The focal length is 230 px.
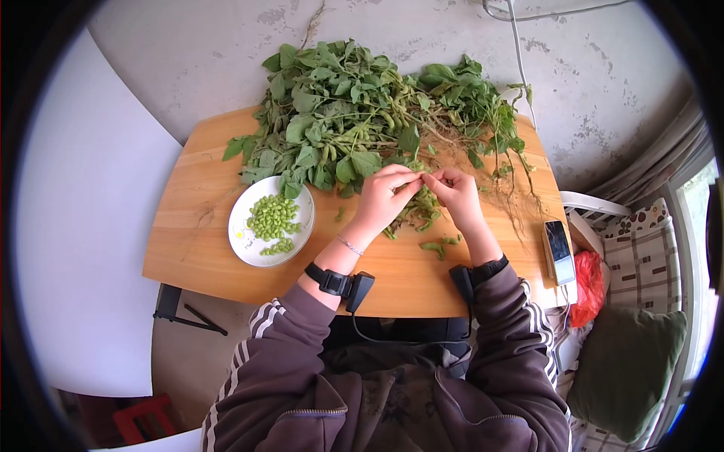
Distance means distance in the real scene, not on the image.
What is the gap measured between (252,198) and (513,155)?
651 millimetres

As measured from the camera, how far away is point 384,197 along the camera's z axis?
353 mm

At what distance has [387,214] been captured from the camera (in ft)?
1.175

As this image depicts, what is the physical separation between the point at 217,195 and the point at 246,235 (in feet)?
0.518

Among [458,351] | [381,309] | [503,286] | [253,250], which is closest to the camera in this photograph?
[503,286]

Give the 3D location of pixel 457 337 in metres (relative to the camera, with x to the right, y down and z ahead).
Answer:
(0.215, 0.250, 0.512)

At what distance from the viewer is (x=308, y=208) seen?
451 mm

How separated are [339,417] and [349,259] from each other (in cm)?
23.7

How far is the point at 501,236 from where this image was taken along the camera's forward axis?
0.444 meters

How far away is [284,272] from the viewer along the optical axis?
1.408 feet

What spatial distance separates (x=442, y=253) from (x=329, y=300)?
0.226 meters

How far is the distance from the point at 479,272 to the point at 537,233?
0.748ft

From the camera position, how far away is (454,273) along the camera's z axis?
1.271 feet

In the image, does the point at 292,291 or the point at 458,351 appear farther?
the point at 458,351

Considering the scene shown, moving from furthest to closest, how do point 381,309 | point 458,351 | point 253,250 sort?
point 458,351, point 253,250, point 381,309

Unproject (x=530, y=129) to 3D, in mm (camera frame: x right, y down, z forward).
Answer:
(500, -338, 546)

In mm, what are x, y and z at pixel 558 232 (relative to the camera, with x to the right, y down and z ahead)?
(429, -10, 407)

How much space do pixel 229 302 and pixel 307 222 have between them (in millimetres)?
890

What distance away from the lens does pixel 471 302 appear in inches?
14.82

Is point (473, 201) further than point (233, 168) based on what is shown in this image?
No

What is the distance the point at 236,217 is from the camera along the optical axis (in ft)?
1.459

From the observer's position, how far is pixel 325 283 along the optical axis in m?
0.349

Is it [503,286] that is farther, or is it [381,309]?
[381,309]
